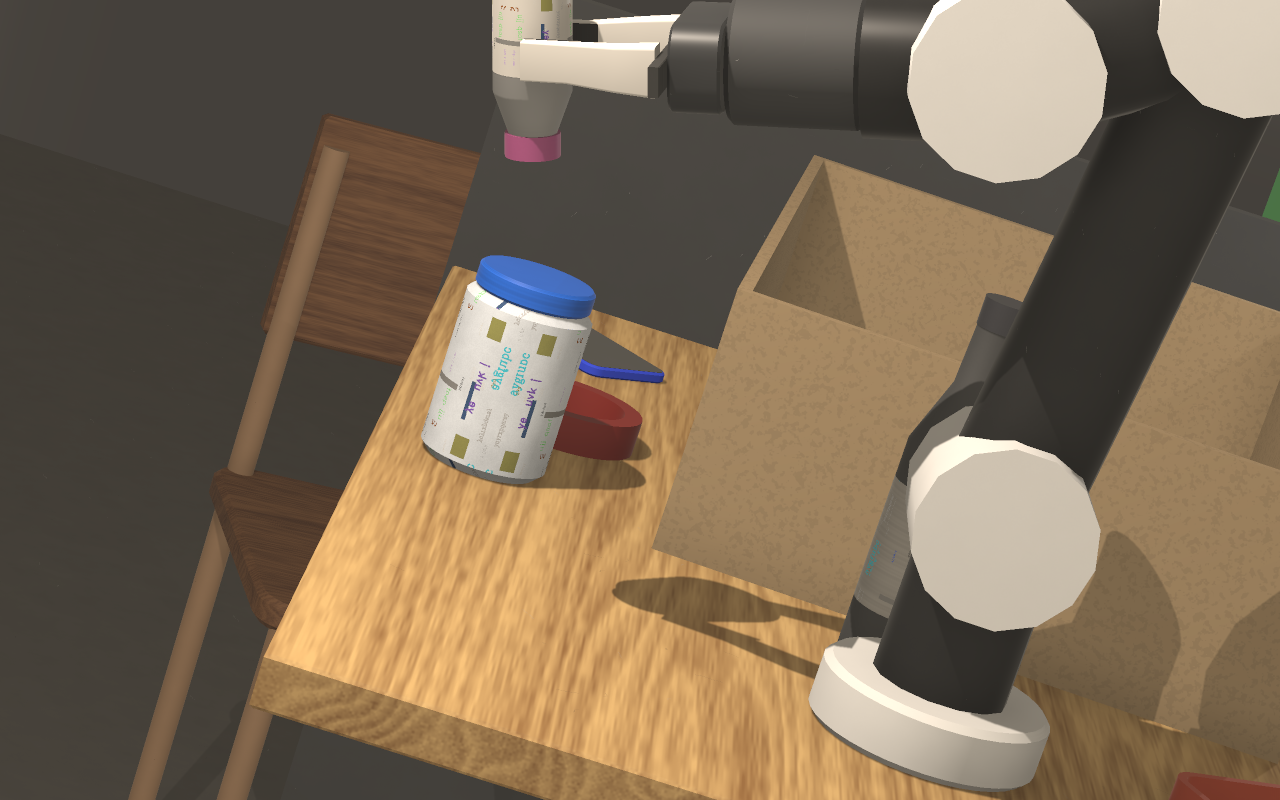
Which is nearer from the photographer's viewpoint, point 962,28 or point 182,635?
point 962,28

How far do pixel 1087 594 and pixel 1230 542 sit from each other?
3.57 inches

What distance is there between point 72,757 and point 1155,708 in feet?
6.943

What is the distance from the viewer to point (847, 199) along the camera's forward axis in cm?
263.4

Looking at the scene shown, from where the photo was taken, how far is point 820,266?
2647mm

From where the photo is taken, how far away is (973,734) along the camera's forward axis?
72.07 inches

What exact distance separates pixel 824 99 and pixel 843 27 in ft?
0.125

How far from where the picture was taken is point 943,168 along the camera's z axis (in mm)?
2794

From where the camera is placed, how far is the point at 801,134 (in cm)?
279.2

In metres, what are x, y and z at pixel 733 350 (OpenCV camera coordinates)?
(0.056, -0.030, 2.064)

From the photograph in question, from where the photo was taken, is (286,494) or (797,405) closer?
(797,405)

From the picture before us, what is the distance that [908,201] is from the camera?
103.48 inches

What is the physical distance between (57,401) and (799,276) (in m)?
2.801

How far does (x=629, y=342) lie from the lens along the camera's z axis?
2610mm

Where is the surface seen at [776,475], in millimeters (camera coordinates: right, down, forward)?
(83, 46, 2077)

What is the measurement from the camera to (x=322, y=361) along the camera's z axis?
5977 millimetres

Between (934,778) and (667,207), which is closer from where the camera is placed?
(934,778)
